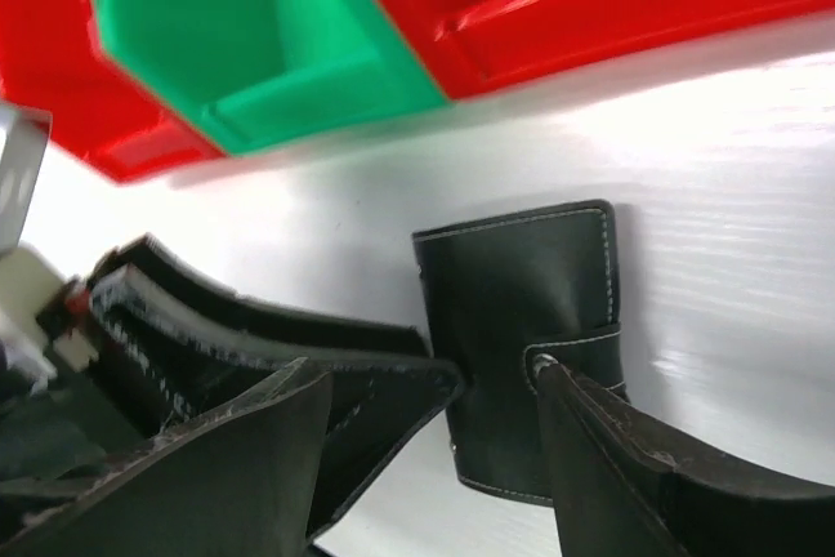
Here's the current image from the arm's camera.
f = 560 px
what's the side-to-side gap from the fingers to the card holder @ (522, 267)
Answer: Right: 3.0 cm.
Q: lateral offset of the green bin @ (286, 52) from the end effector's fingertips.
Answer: Left: 6.9 cm.
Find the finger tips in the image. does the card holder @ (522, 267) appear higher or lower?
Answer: Higher.
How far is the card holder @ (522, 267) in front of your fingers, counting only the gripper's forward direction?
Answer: 5.0 cm.
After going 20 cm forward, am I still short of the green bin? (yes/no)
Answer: No.
